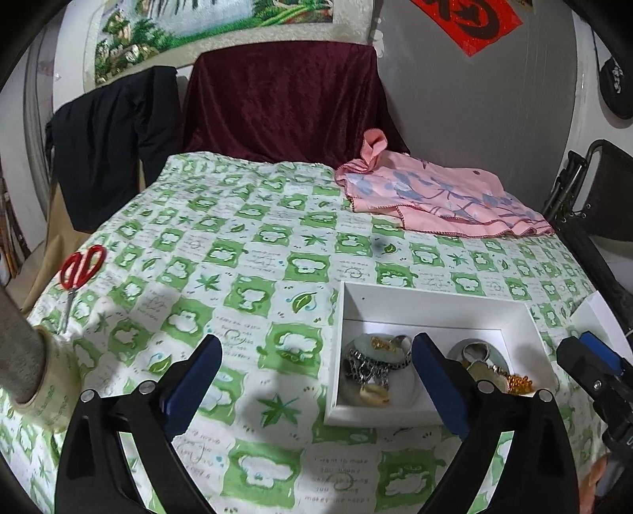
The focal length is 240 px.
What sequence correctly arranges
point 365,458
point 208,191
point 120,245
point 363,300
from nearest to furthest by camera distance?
point 365,458 → point 363,300 → point 120,245 → point 208,191

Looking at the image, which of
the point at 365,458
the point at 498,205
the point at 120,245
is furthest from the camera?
the point at 498,205

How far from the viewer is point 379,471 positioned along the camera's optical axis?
11.2 cm

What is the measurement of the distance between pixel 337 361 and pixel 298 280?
11.7 cm

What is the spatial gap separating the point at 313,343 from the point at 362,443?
85 millimetres

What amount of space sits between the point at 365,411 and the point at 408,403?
0.212 feet

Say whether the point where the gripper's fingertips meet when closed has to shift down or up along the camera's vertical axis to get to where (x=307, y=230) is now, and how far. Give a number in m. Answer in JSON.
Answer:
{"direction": "up", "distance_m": 0.083}

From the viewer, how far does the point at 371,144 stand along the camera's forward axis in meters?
0.45

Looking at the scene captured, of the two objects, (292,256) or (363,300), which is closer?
(363,300)

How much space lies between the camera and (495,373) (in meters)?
0.14

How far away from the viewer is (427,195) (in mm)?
390

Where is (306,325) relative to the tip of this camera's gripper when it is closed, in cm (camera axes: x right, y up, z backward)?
(-0.9, -1.1, -6.4)

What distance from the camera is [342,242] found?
285mm

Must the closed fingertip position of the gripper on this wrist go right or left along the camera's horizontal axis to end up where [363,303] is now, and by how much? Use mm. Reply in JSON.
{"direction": "right", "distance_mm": 36}

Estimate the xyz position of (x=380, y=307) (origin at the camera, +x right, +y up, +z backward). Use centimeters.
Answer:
(5.0, -3.1, -19.0)

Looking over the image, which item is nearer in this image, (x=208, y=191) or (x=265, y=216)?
(x=265, y=216)

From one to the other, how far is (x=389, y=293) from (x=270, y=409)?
0.12 m

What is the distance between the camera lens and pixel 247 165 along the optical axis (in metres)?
0.47

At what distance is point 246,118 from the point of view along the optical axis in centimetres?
43.4

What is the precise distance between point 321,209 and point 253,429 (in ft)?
0.94

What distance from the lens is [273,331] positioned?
187mm

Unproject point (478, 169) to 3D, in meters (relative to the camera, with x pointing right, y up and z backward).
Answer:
(0.498, 0.312, -0.592)

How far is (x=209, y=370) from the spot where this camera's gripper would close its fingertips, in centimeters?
6.1

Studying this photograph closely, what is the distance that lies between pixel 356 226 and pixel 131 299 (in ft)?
0.91

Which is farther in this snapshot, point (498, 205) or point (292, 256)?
point (498, 205)

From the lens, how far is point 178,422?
0.06m

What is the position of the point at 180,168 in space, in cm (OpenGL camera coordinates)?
(-31.5, 23.0, -45.8)
